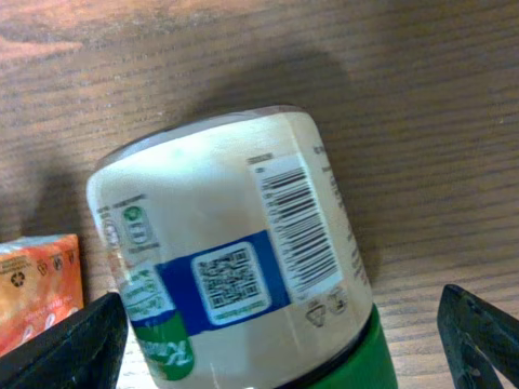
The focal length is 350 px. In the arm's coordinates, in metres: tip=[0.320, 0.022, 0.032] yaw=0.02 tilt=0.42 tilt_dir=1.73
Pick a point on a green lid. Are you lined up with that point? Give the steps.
Green lid: pixel (367, 371)
Spot straight below the gripper: (275, 321)
Error right in the image ≈ 0.022 m
Error up in the image ≈ -0.005 m
Image right, in the arm's axes = (cos(yaw), sin(yaw)) = (cos(0.02), sin(0.02)) = (1.000, 0.020)
Image up, in the arm's axes = (-sin(yaw), cos(yaw)) = (-0.020, 1.000)
Move = error right × image right + error up × image up = 0.022 × (1.000, 0.020) + (-0.005) × (-0.020, 1.000) = (0.022, -0.005) m
Target = tip + move = (0.320, 0.022) + (0.022, -0.005) = (0.342, 0.017) m
Length of the move = √(0.022² + (-0.005)²) = 0.023 m
Lined up (within 0.02 m)? 0.023 ≥ 0.02, so no
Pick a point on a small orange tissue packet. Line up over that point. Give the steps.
Small orange tissue packet: pixel (5, 284)
Spot straight below the gripper: (275, 321)
Error right in the image ≈ -0.082 m
Error up in the image ≈ 0.007 m
Image right, in the arm's axes = (cos(yaw), sin(yaw)) = (cos(0.02), sin(0.02)) = (1.000, 0.020)
Image up, in the arm's axes = (-sin(yaw), cos(yaw)) = (-0.020, 1.000)
Move = error right × image right + error up × image up = -0.082 × (1.000, 0.020) + 0.007 × (-0.020, 1.000) = (-0.082, 0.005) m
Target = tip + move = (0.320, 0.022) + (-0.082, 0.005) = (0.238, 0.027) m
Length of the move = √((-0.082)² + 0.005²) = 0.082 m
Lined up before moving (within 0.02 m)? 0.082 ≥ 0.02, so no
